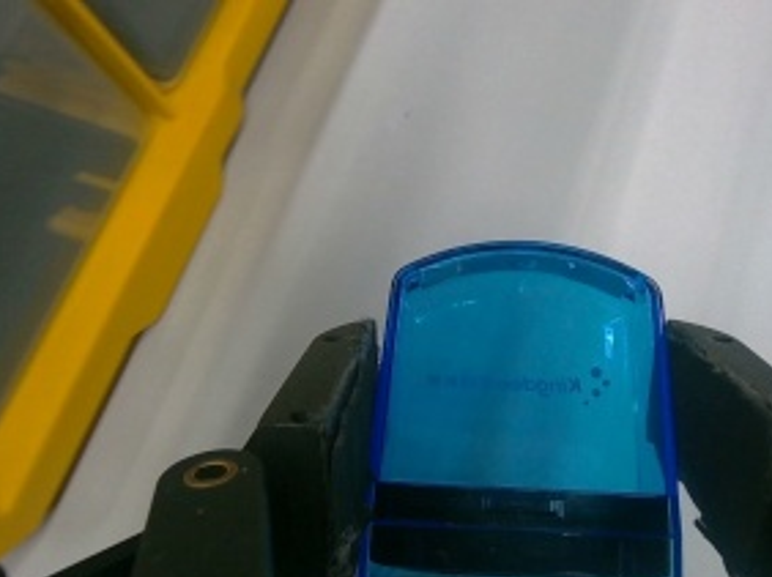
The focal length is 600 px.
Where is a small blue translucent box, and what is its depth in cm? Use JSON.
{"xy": [526, 468], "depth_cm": 8.2}
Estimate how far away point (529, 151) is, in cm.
20.1
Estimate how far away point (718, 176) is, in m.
0.194
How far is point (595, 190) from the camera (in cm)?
19.6
